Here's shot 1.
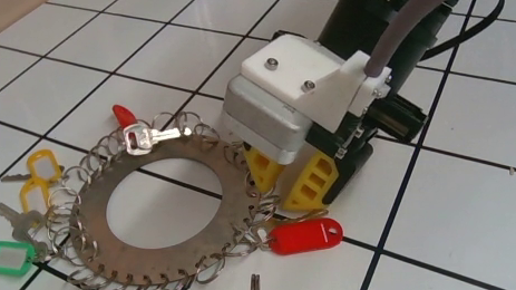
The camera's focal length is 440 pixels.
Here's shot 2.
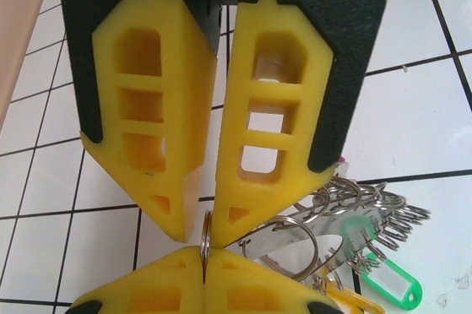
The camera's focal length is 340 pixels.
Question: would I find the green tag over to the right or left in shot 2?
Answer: right

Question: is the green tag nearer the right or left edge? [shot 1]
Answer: left

